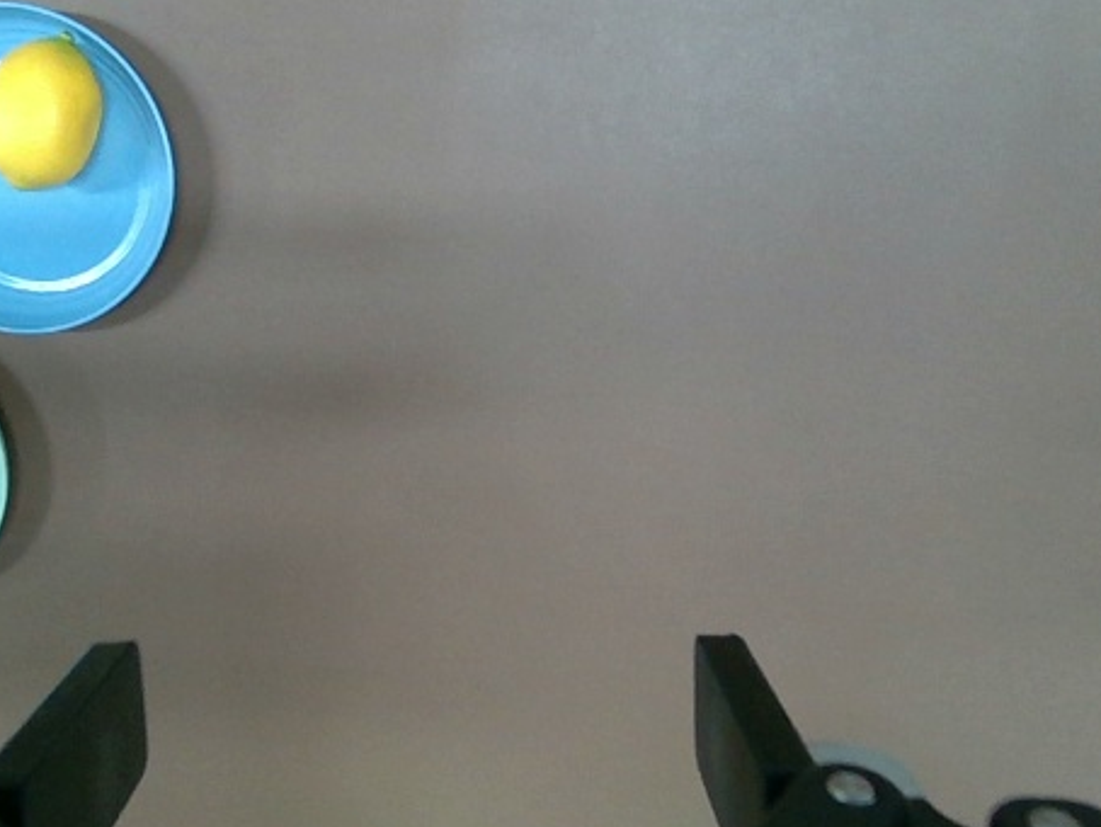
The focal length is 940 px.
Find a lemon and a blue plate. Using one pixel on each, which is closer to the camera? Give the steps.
Lemon: pixel (37, 124), depth ≈ 51.3 cm
Blue plate: pixel (23, 263), depth ≈ 58.9 cm
Depths: 51.3 < 58.9
Closer: lemon
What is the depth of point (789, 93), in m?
0.556
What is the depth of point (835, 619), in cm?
61.8
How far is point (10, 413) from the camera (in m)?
0.621
